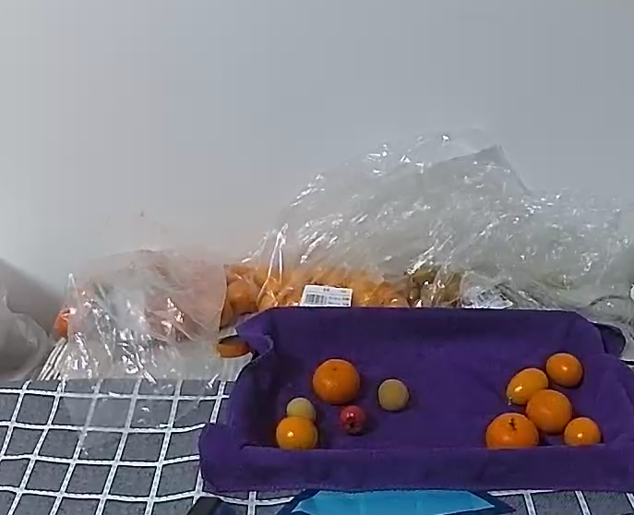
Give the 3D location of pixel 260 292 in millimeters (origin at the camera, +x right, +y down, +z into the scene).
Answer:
(-65, 38, 651)

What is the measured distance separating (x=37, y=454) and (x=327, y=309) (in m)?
0.323

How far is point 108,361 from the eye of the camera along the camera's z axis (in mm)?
536

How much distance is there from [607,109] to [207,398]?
0.570 meters

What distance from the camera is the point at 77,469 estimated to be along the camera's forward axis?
0.442 metres

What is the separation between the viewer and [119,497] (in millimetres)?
412

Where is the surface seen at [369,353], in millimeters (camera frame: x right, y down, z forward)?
(52, 96, 561)

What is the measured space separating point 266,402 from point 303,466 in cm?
9.5

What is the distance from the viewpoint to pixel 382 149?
0.667 m

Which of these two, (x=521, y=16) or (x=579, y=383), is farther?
(x=521, y=16)

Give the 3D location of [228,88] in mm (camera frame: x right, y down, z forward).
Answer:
(-109, -199, 645)

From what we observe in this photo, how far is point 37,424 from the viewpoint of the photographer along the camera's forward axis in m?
0.490

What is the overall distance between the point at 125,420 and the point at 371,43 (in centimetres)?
46.9

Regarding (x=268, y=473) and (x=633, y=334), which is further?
(x=633, y=334)

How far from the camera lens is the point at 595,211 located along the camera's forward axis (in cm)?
59.6

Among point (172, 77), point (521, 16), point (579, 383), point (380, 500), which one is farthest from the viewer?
point (172, 77)

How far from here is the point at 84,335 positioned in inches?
21.34

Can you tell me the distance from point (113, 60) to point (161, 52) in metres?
0.062

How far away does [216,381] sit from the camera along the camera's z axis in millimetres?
535

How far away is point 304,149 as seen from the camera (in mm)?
672

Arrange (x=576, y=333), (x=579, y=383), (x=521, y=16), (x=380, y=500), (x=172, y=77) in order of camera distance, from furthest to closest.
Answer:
(x=172, y=77) → (x=521, y=16) → (x=576, y=333) → (x=579, y=383) → (x=380, y=500)

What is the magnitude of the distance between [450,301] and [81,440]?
0.401 meters

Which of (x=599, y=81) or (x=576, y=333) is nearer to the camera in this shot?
(x=576, y=333)
